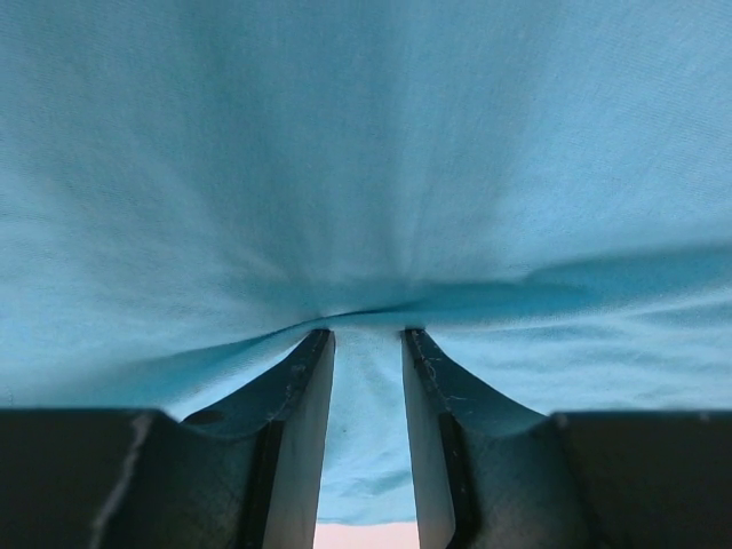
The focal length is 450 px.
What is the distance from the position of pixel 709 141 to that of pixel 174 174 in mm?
130

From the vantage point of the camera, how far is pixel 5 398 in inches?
6.46

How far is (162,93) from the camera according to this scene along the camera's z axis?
94 mm

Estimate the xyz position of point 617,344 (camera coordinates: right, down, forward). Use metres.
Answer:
(0.088, 0.024, 0.158)

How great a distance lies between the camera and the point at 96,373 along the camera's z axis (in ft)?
0.514

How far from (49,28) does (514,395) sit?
0.181 m

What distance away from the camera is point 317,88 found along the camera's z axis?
0.095 metres

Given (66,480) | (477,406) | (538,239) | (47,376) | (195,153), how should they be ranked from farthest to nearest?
(47,376) > (538,239) > (195,153) > (477,406) > (66,480)

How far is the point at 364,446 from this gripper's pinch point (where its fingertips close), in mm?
80

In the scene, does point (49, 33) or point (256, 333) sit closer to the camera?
point (49, 33)

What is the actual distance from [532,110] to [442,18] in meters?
0.030

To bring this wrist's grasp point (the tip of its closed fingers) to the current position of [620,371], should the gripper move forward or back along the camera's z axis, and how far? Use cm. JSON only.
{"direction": "forward", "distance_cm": 2.2}

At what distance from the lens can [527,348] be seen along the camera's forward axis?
156 millimetres

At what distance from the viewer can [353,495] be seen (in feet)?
0.808

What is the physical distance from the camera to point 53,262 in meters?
0.121

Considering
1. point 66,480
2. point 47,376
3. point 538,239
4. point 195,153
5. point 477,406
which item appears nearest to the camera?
point 66,480

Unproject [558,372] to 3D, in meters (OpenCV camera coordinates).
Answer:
(0.072, 0.036, 0.169)

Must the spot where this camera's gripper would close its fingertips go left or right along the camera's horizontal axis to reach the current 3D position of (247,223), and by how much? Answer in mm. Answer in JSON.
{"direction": "left", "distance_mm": 30}

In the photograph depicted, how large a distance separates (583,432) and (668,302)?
5.35 inches

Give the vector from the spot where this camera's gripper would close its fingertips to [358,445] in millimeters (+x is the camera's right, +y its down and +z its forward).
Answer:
(-3, 58, 53)

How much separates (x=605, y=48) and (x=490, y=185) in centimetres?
3.8

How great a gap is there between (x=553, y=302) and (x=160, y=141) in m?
0.119

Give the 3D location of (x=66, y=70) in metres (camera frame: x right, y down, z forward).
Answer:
(-0.061, -0.042, 0.090)

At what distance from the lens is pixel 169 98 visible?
0.095 meters

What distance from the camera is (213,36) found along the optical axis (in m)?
0.087

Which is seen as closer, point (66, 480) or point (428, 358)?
point (66, 480)

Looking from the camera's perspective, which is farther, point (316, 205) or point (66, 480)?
point (316, 205)
